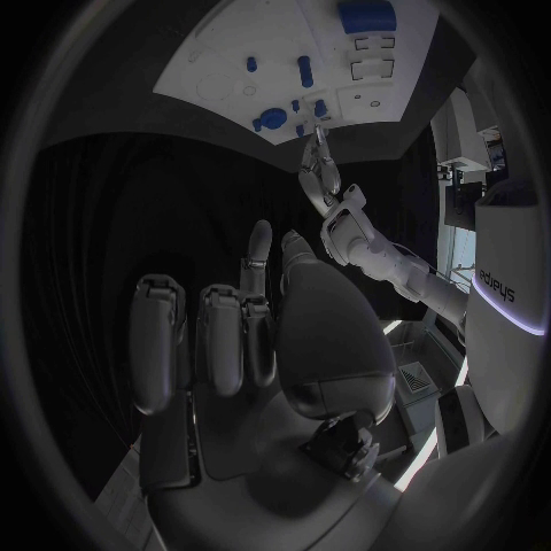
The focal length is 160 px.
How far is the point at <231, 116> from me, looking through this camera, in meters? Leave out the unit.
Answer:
0.262
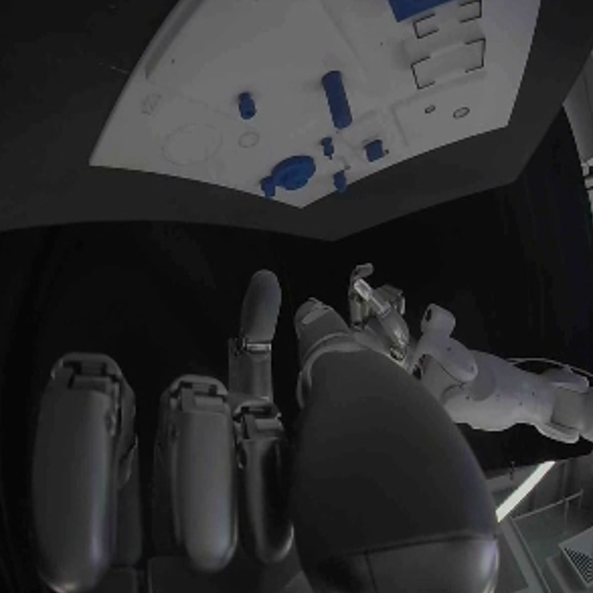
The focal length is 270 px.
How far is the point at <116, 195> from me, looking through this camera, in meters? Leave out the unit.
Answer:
0.286
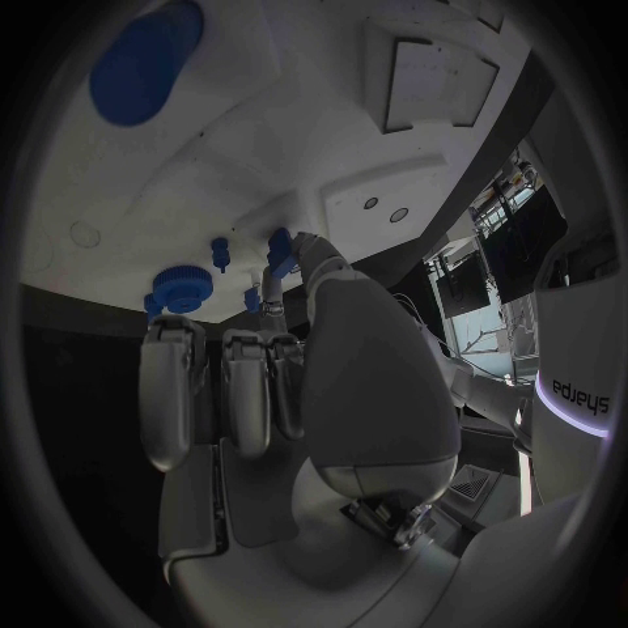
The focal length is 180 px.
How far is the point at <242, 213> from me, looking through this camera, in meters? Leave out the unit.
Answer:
0.112
